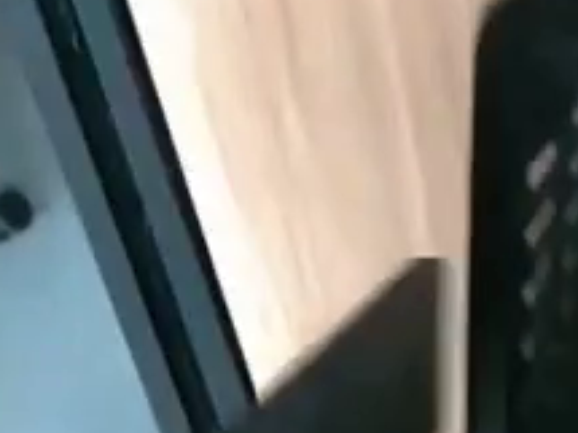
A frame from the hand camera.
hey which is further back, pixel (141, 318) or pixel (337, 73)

Pixel (141, 318)

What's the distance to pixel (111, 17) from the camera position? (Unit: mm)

148 millimetres

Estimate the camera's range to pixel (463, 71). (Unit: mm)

134 millimetres

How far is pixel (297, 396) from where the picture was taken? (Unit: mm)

70 millimetres

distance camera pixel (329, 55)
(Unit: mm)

140 millimetres

